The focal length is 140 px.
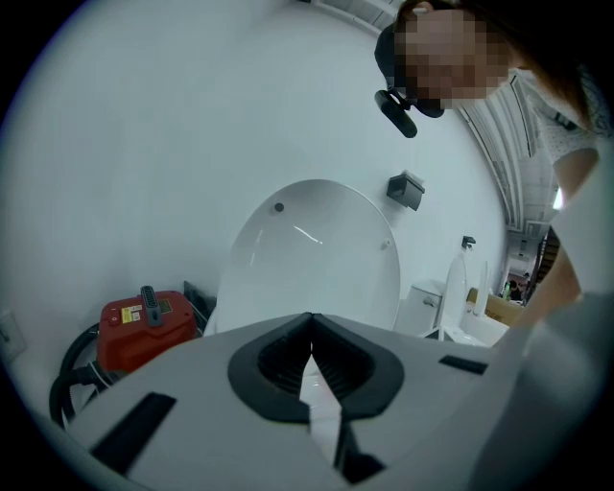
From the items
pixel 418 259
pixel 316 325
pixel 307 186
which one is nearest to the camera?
pixel 316 325

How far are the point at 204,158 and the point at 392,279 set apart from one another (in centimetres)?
74.7

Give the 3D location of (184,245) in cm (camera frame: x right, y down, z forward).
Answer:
(-49.1, 0.6, 47.1)

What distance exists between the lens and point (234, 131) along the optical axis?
0.456 m

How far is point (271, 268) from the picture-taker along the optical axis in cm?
22.7

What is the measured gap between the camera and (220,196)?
485 millimetres

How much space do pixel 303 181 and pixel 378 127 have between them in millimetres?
731

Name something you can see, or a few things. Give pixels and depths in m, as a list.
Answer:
- lid (318, 258): 0.265 m

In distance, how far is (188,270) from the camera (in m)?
0.486

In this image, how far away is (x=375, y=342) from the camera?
6.4 cm

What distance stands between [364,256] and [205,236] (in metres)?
0.553

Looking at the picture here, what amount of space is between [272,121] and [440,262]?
1.389m

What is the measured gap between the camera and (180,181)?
43.2cm

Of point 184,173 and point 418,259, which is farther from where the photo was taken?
point 418,259

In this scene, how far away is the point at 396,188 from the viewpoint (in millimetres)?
630

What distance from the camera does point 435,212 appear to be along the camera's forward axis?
78.9 cm

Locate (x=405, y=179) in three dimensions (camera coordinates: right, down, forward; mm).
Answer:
(459, -310, 582)

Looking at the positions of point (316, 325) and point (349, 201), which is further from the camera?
point (349, 201)
